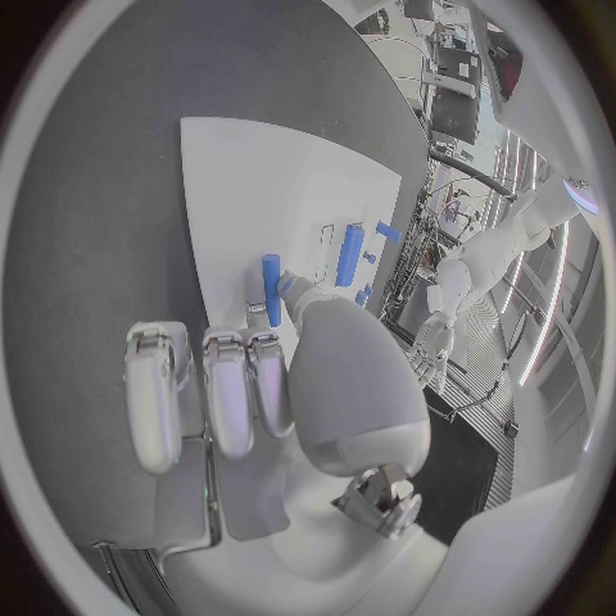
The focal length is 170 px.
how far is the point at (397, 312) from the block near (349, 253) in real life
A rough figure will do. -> 88 cm.
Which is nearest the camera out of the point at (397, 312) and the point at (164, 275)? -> The point at (164, 275).
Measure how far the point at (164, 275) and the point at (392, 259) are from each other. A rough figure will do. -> 60 cm.
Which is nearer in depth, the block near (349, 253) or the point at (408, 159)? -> The block near (349, 253).
